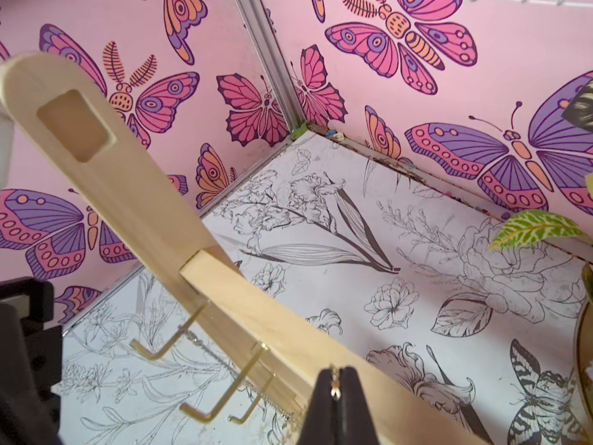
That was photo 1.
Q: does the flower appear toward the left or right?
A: Right.
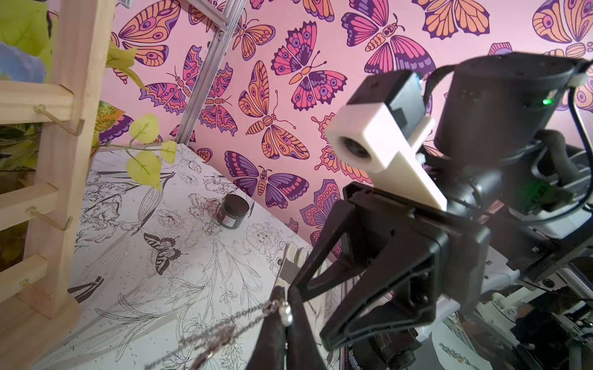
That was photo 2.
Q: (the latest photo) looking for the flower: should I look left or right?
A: Left.
